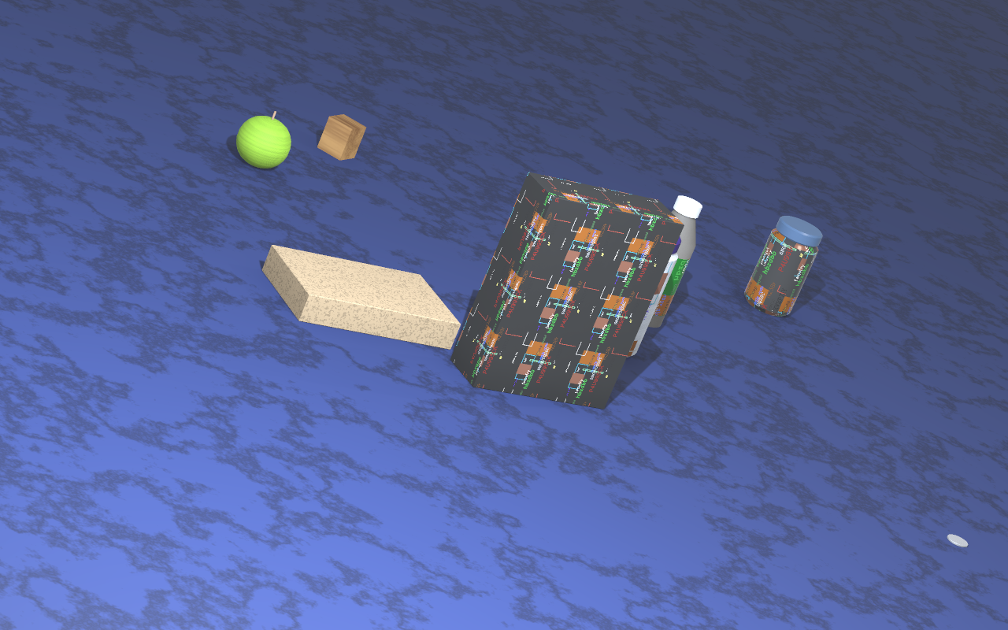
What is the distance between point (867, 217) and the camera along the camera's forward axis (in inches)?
170.37

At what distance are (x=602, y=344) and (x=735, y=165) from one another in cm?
114.2

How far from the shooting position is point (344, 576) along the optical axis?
8.712ft

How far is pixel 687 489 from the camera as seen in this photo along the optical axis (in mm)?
3140

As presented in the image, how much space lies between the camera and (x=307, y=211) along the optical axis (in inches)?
136.33

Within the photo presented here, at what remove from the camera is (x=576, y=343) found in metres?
3.20

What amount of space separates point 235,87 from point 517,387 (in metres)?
0.75

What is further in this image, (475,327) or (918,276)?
(918,276)

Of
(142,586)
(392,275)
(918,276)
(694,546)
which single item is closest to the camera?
(142,586)

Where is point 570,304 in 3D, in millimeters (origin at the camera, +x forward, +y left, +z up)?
(3171, -67, 11)

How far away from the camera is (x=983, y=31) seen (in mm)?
5814

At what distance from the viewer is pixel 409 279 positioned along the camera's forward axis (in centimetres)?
329.4

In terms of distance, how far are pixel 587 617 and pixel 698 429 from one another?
576 mm

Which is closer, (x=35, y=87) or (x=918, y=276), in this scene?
(x=35, y=87)

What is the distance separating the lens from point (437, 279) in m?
3.42

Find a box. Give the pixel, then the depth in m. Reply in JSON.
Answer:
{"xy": [360, 298], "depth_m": 3.187}

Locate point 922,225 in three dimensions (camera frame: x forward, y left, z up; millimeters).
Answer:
(4401, -584, 125)

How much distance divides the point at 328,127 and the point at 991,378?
2.884ft
